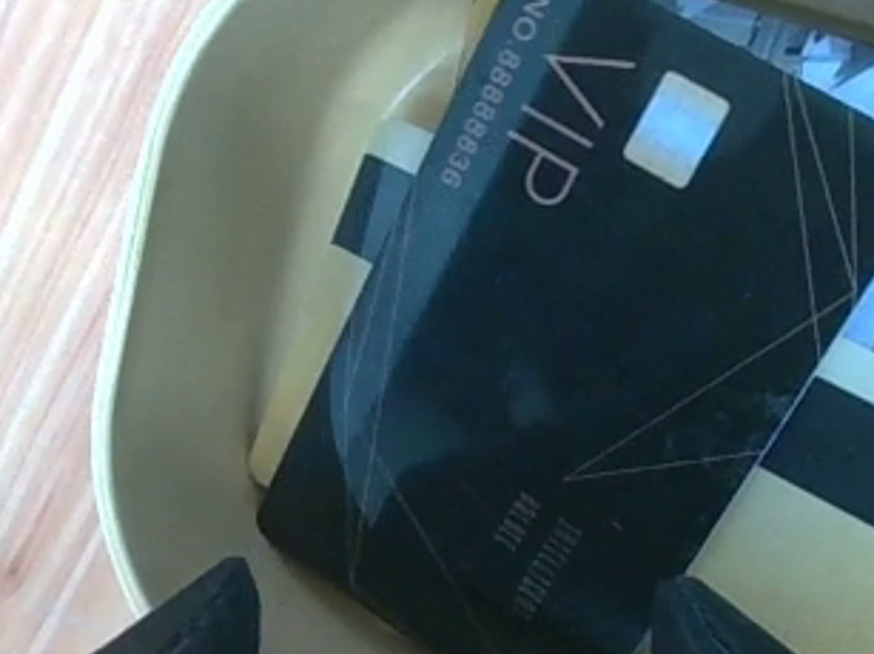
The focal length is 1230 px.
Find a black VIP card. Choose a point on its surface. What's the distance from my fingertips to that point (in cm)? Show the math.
Where the fingertips would meet: pixel (454, 595), depth ≈ 14.9 cm
Black VIP card: pixel (599, 359), depth ≈ 14.6 cm
Ahead = object depth − fingertip depth = 14.6 − 14.9 = -0.3 cm
Right of the fingertips ≈ 1.7 cm
Down from the fingertips ≈ -2.8 cm
Distance = √(ahead² + right² + down²) = √((-0.3)² + 1.7² + (-2.8)²) = 3.3 cm
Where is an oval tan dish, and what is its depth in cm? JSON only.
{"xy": [186, 288], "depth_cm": 15.7}
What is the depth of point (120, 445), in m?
0.153
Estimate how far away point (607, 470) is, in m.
0.148
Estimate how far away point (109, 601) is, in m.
0.204
